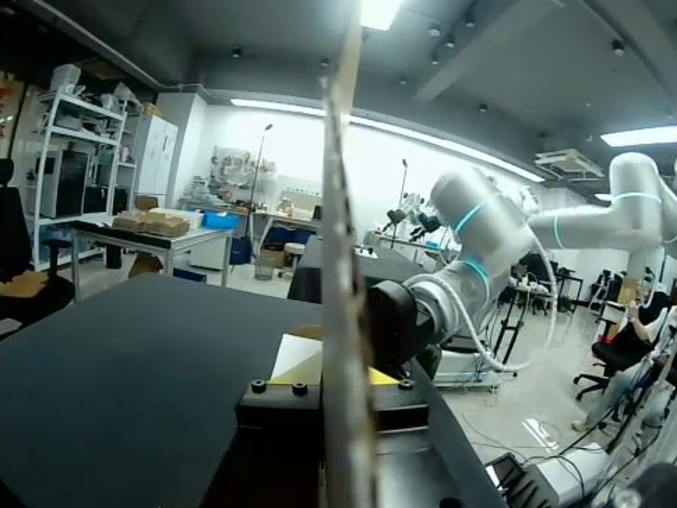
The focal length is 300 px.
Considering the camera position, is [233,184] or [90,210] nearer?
[90,210]

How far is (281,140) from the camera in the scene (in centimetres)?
467.6

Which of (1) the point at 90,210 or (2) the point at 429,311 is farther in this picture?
(1) the point at 90,210

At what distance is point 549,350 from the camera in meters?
2.533

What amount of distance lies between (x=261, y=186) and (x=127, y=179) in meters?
2.272

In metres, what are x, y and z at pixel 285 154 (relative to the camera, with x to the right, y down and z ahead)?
(-0.890, -1.689, 4.710)

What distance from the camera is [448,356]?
5.269 feet

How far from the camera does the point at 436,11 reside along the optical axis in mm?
2201

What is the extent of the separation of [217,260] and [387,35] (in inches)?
143.44

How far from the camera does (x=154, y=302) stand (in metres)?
0.539

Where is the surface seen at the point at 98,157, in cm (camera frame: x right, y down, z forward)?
(-285.0, -116.1, 248.0)

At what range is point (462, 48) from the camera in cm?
233.4

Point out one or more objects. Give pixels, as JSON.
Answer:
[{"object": "panel", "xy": [342, 229]}]

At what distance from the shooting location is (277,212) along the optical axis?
449.8cm

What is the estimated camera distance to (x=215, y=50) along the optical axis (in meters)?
3.626

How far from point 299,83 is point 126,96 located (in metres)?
2.698

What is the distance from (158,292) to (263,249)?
11.698ft

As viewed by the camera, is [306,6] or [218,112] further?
[218,112]
